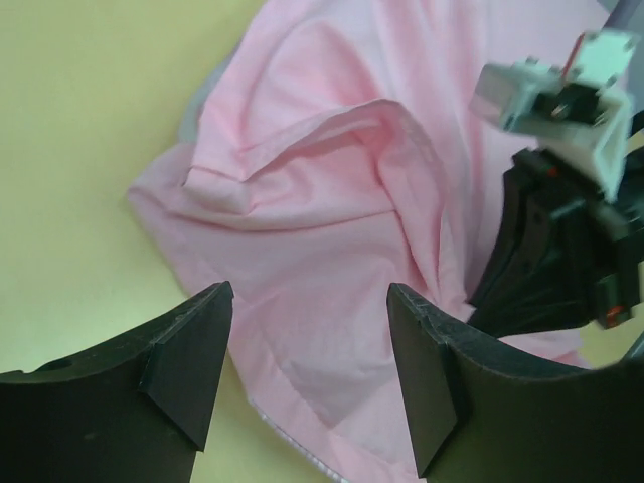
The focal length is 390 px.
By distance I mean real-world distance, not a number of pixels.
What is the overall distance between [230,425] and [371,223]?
18.9cm

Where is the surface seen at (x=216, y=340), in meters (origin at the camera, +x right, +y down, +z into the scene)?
(-0.036, 0.031, 0.131)

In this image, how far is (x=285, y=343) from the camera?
0.28 metres

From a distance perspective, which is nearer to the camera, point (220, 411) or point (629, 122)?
point (629, 122)

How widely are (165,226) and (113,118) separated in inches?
4.18

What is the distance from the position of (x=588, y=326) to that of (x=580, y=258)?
1.089ft

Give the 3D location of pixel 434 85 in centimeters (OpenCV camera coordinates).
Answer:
(9.9, -14.7, 35.6)

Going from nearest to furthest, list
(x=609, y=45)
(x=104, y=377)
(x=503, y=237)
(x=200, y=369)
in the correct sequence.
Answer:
1. (x=104, y=377)
2. (x=200, y=369)
3. (x=609, y=45)
4. (x=503, y=237)

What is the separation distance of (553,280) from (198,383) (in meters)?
0.20

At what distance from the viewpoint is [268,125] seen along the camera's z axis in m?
0.28

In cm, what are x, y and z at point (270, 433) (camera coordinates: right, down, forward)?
(-4.2, 14.3, 30.2)

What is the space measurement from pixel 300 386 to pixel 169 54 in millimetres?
301

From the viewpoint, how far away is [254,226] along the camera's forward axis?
28.5 cm

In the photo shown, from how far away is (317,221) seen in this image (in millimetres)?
300

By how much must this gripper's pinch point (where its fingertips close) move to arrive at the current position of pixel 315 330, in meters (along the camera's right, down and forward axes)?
(-0.001, 0.046, 0.145)

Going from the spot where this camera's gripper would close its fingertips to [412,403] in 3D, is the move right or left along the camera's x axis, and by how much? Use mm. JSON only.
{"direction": "right", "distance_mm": 31}

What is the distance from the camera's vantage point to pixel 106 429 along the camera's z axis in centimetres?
6.6

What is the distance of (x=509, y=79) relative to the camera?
173mm

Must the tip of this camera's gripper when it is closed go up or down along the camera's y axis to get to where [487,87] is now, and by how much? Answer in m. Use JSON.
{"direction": "up", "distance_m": 0.094}

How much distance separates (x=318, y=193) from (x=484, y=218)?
0.501 ft

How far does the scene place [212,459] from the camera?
0.924ft

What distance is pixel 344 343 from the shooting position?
296 millimetres

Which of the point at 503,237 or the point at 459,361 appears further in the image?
the point at 503,237

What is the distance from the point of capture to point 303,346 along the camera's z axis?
288 millimetres

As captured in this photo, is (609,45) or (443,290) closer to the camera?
(609,45)

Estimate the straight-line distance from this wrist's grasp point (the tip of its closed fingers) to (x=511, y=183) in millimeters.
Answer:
142

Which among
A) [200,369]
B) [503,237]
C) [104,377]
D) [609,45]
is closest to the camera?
[104,377]
